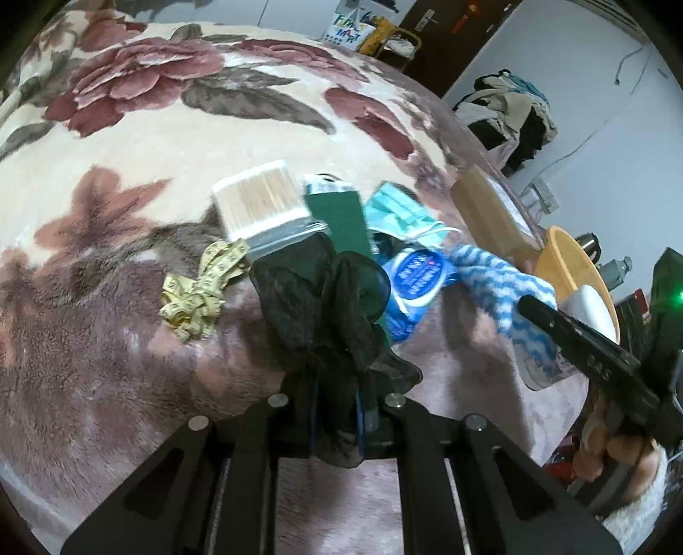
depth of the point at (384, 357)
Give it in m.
Maybe 0.119 meters.
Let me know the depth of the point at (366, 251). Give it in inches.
Close to 8.9 inches.
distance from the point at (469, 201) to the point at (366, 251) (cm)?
I get 29.2 centimeters.
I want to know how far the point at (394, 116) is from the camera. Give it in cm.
The depth is 47.3 centimeters.
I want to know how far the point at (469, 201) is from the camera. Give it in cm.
I'd say 40.2 centimeters.
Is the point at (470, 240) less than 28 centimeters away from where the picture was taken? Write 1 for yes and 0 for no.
0
